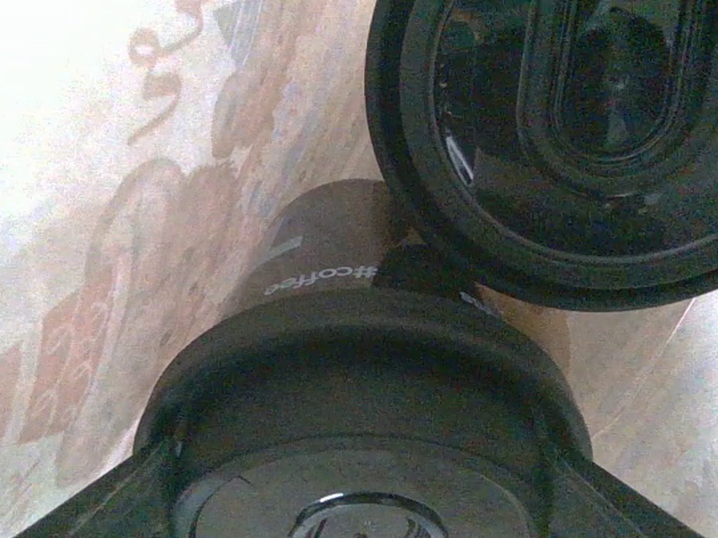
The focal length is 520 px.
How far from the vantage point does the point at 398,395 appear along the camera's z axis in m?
0.078

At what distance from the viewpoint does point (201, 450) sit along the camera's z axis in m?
0.080

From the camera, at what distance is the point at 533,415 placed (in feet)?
0.295

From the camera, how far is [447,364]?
0.084 metres

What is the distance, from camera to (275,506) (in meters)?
0.082

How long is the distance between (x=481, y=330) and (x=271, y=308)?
0.035 metres

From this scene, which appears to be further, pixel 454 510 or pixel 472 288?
pixel 472 288

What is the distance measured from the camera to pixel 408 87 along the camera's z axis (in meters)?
0.108

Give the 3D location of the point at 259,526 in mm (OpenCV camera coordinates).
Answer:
(-17, 43, 85)

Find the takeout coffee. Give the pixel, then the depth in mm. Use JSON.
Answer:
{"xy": [359, 407], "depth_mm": 76}

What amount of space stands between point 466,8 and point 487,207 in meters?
0.041

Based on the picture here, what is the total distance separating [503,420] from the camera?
0.272 feet

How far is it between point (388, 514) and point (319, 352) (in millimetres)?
29

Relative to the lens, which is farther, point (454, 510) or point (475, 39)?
point (475, 39)

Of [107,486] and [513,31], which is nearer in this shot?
[107,486]

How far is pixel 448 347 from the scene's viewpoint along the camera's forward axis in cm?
8.3

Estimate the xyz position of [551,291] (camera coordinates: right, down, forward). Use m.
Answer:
(0.045, 0.005, 0.124)
